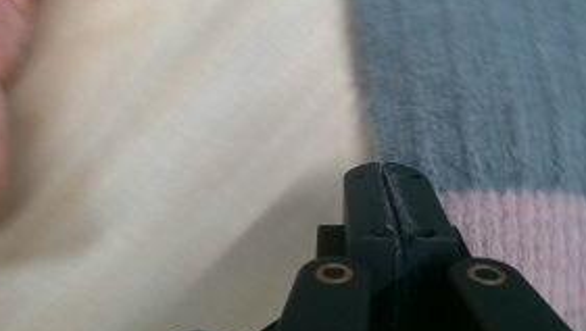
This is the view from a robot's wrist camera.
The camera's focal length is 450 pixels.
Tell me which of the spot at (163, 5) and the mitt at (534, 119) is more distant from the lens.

The spot at (163, 5).

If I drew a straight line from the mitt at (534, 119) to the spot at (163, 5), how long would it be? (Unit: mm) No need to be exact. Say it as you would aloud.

One hundred six millimetres.

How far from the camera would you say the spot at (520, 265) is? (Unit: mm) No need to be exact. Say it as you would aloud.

Ninety-four millimetres.

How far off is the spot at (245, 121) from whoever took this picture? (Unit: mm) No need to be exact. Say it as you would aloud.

One hundred twenty-six millimetres.

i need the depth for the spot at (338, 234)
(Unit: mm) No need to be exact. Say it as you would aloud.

Eighty-nine millimetres.

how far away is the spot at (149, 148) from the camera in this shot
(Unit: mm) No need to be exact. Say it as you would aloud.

One hundred twenty-four millimetres.

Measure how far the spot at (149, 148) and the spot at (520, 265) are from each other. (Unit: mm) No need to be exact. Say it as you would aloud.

Ninety-six millimetres.

